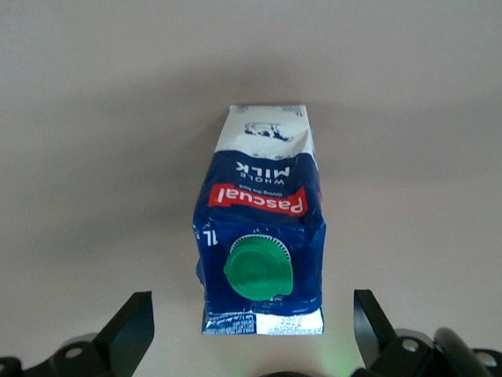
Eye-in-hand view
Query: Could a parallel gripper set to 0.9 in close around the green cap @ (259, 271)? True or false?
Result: false
